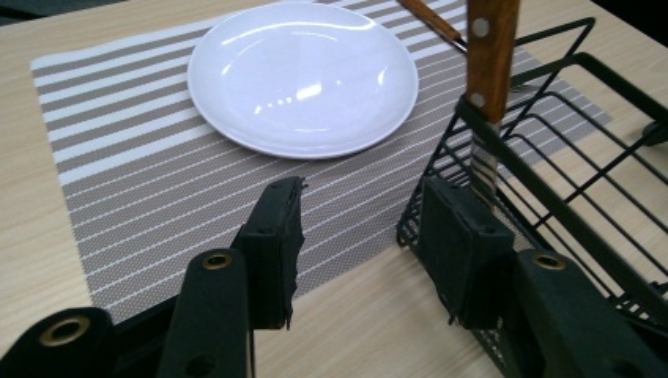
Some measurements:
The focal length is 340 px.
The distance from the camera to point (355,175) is 0.27 m.
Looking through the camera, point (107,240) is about 0.22 m away.
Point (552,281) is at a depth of 0.06 m.
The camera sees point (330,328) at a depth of 0.21 m.
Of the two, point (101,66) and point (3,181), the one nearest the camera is point (3,181).
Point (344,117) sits 0.29 m from the camera.
